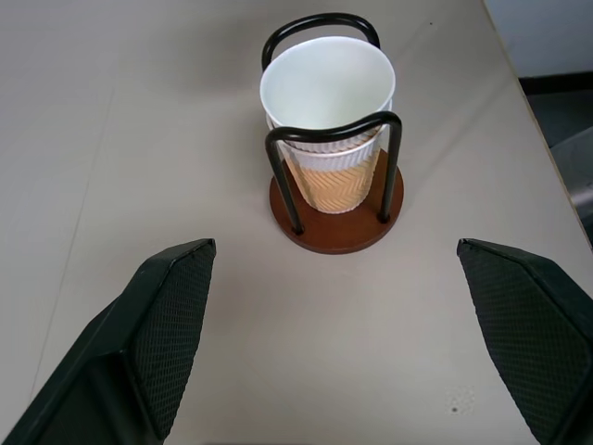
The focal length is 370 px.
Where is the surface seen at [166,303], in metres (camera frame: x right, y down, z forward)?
(-0.026, 0.016, 0.071)

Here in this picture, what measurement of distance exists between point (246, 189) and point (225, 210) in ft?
0.083

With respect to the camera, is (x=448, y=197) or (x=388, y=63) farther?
(x=448, y=197)

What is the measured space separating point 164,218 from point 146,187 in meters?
0.039

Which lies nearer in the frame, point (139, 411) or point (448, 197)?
point (139, 411)

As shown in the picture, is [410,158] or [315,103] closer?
[315,103]

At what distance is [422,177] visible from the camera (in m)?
0.291

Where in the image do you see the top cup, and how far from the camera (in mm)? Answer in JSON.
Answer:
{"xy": [327, 88], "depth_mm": 234}

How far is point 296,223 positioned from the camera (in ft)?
0.852

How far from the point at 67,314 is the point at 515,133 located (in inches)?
15.35

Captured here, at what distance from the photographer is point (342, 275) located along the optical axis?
0.266 metres

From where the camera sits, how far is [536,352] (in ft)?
0.229

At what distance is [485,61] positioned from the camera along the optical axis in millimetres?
334

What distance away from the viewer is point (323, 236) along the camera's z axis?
27.1cm

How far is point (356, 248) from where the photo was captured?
26.7 centimetres

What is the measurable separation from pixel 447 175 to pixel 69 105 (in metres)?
0.383

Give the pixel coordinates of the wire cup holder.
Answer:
[336, 237]

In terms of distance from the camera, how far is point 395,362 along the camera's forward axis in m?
0.237

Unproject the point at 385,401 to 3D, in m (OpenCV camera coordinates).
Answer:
(0.056, 0.113, 0.229)
